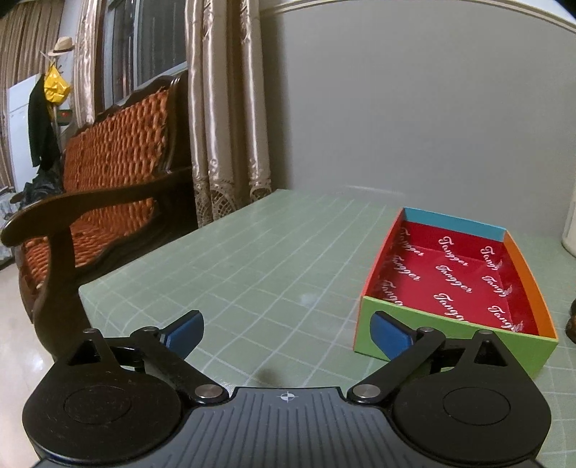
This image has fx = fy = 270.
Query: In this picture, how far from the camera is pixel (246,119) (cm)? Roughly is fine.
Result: About 67 cm from the camera.
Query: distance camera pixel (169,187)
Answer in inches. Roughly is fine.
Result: Maybe 28 in.
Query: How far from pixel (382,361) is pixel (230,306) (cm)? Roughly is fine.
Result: Approximately 16 cm.
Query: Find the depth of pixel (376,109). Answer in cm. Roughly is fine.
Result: 56 cm.
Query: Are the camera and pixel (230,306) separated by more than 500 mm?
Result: No.
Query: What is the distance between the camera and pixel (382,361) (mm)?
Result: Close to 200 mm.
